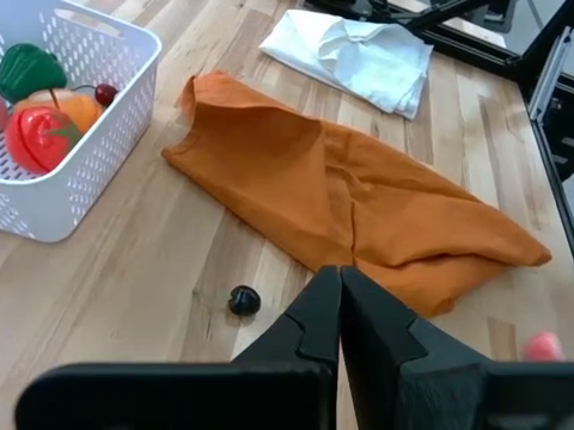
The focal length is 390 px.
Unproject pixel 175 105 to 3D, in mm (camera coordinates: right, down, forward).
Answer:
(-124, -122, 439)

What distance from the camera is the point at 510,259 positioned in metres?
0.379

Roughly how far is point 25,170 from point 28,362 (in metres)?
0.153

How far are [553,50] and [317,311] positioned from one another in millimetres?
806

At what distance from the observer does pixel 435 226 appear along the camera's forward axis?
15.54 inches

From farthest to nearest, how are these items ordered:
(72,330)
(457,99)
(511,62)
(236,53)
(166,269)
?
(511,62) > (457,99) > (236,53) > (166,269) > (72,330)

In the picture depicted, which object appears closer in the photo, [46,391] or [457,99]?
[46,391]

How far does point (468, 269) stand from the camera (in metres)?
0.358

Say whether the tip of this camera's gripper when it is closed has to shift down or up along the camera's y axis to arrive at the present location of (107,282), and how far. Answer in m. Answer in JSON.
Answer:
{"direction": "down", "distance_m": 0.032}

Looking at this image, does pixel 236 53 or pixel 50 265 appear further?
pixel 236 53

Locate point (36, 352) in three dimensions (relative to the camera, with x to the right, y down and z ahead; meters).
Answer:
(-0.168, 0.093, 0.267)

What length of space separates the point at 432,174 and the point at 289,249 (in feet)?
0.681

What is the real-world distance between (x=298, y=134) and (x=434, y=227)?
170 mm

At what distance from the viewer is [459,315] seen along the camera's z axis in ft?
1.180

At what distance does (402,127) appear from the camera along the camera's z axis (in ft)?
1.747

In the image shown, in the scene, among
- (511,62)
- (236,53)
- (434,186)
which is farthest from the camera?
(511,62)

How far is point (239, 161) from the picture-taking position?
38.8cm

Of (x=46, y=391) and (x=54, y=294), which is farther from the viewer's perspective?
(x=54, y=294)

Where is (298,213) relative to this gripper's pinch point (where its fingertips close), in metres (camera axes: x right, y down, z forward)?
(-0.006, -0.022, 0.239)

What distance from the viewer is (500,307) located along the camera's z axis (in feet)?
1.234

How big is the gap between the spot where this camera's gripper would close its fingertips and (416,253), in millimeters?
278

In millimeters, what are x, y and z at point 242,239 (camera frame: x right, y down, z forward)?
(-40, 22, 353)

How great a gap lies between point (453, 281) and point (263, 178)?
0.663ft

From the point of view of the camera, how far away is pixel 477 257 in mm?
374

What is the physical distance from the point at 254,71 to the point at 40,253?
0.341 meters

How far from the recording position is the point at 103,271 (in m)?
0.308

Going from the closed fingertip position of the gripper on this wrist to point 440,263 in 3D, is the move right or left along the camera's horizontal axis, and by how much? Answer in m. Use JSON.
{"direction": "right", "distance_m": 0.131}
